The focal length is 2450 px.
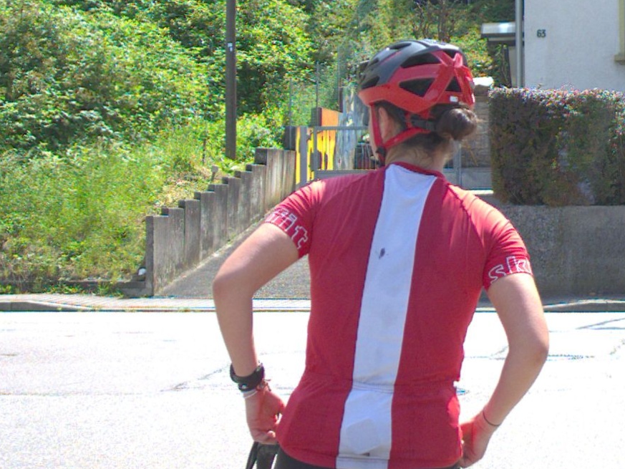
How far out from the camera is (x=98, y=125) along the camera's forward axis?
3598 cm

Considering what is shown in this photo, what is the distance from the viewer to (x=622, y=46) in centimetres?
3476

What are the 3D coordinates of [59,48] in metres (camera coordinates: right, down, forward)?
(-3.63, -2.66, 35.51)

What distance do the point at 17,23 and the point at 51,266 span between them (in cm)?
608

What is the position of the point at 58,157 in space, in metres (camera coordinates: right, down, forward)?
(-3.47, -1.05, 33.71)

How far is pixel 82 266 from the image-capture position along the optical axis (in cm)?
3106

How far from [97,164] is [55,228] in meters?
2.02

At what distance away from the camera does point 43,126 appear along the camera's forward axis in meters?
34.7

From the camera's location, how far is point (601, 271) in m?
29.6

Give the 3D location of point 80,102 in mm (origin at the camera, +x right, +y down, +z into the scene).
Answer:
(-3312, -1875, 35318)

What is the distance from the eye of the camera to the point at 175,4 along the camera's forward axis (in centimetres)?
4718

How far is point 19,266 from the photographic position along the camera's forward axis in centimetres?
3117

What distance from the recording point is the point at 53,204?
32637 millimetres

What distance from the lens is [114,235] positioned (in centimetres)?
3162
